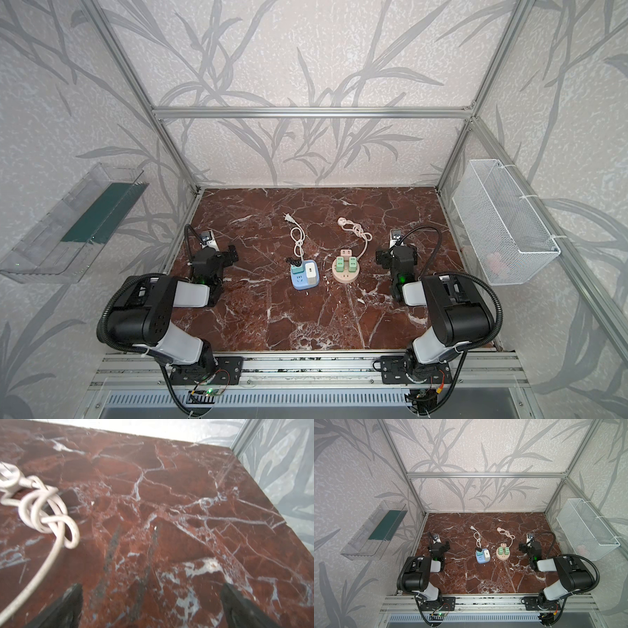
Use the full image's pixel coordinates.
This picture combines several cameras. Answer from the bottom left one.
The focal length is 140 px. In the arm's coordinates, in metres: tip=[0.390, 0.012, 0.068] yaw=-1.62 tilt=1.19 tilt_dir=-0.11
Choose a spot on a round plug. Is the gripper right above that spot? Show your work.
Round plug: pixel (2, 477)
Spot straight below the gripper: (140, 606)
Error right in the image ≈ -0.189 m
Error up in the image ≈ 0.129 m
Image right, in the arm's axes = (cos(yaw), sin(yaw)) = (cos(-1.62), sin(-1.62)) = (-0.049, -0.999)
Image up, in the arm's axes = (-sin(yaw), cos(yaw)) = (0.999, -0.049)
Move = error right * image right + error up * image up = -0.189 * (-0.049, -0.999) + 0.129 * (0.999, -0.049) = (0.138, 0.182) m
New position = tip + move = (0.390, 0.012) + (0.138, 0.182) = (0.528, 0.194) m
Length of the move = sqrt(0.138^2 + 0.182^2) = 0.228 m
Lined up (within 0.02 m)? 0.228 >= 0.02, so no
